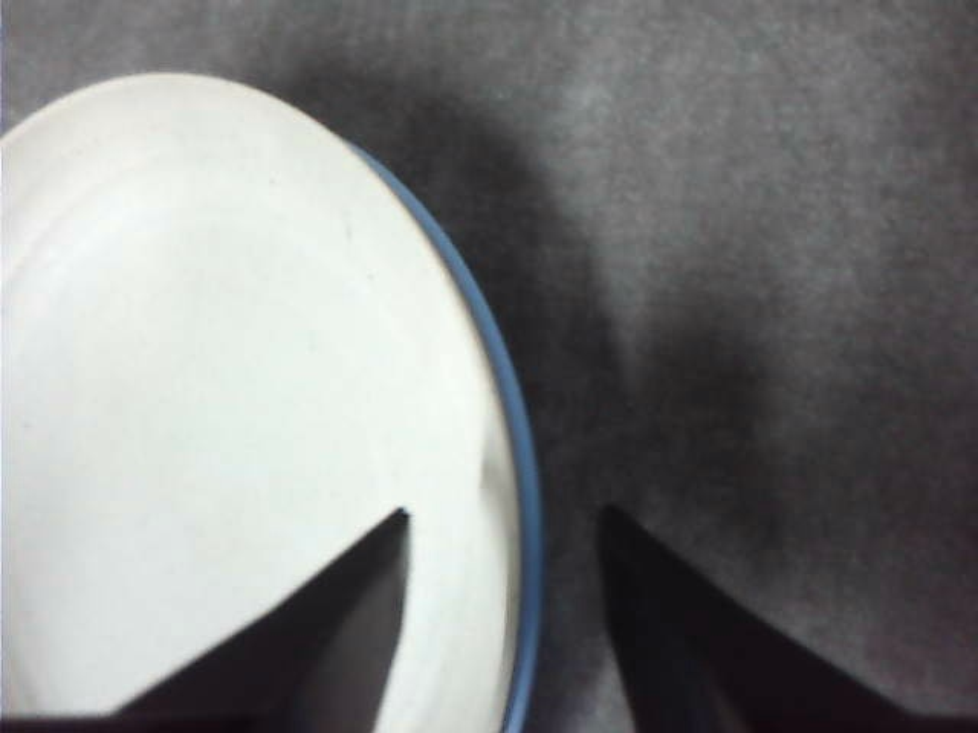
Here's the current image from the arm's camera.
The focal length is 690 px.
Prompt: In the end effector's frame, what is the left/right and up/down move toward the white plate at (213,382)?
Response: 7.4 cm to the left / 0.4 cm up

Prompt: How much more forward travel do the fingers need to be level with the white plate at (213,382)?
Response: 5.8 cm

